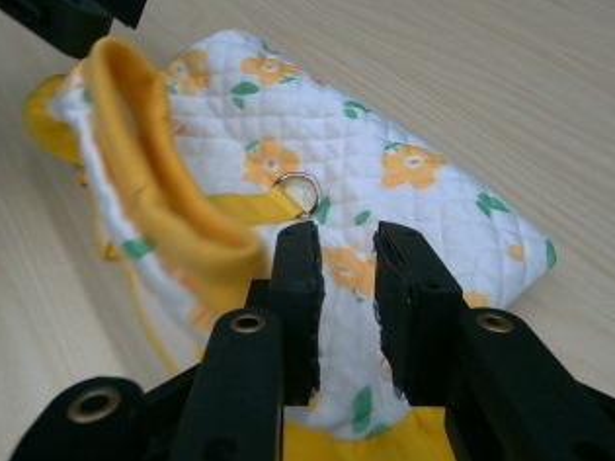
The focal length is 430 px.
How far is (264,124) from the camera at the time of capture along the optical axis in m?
0.206

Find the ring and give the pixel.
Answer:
[299,192]

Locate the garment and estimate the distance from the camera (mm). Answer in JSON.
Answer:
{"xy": [356, 163], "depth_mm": 191}

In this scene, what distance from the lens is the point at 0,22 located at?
0.318 meters

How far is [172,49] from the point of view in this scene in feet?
0.977

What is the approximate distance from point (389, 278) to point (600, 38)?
0.326m

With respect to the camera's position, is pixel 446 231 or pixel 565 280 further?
pixel 565 280

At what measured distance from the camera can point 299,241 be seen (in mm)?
91

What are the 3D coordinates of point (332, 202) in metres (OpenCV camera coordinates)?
(0.011, -0.013, 0.189)

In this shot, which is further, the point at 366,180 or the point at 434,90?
the point at 434,90

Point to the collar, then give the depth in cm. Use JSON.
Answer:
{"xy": [151, 180], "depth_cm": 12.0}

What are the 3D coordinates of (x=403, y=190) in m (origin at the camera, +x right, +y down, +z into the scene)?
(0.041, -0.017, 0.180)

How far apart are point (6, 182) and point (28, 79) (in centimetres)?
9.3

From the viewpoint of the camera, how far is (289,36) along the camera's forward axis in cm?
30.6

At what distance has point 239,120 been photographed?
0.210 meters

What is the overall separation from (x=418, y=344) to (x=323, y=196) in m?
0.123

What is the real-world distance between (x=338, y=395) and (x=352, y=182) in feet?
0.300

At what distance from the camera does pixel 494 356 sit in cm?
6.1

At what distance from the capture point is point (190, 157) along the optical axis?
0.208 metres

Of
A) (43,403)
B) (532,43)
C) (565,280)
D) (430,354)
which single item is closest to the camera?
(430,354)
